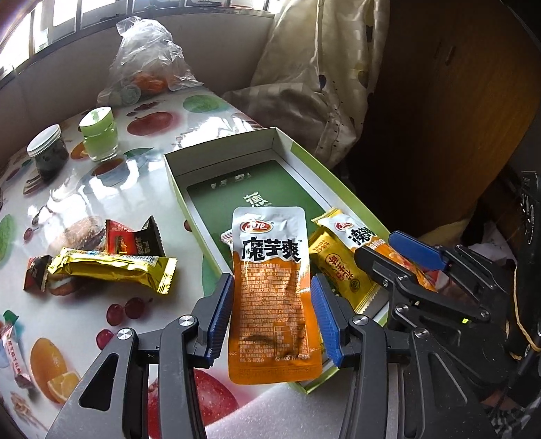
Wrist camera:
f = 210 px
(1) Can you tell how far the point at 280,360 is from the camera in cm? Reply in plain English.
Solution: It's roughly 10.2 cm from the lens.
(2) Where along the depth axis is the point at 326,270, counting from the camera in cm? Reply in plain English.
Solution: Its depth is about 16.9 cm.
(3) How much more distant from the viewpoint is the point at 186,88 than the point at 216,127 in cm? Reply in plain English.
Solution: That's about 9.1 cm.
(4) Am I right that the point at 337,131 is closer to the camera than the point at 184,66, or not?
Solution: No.
(5) What's the distance to the point at 307,362 from the camera position in cm? Reply in plain English.
Solution: The depth is 10.2 cm.
(6) What distance separates the point at 216,127 from the point at 186,88 in cm? Reply in plain English.
Solution: It's about 20.9 cm.
(7) I'd like to know the distance between the point at 326,270 and the point at 184,66. Use cm. Reply in plain English.
Solution: Approximately 45.2 cm.
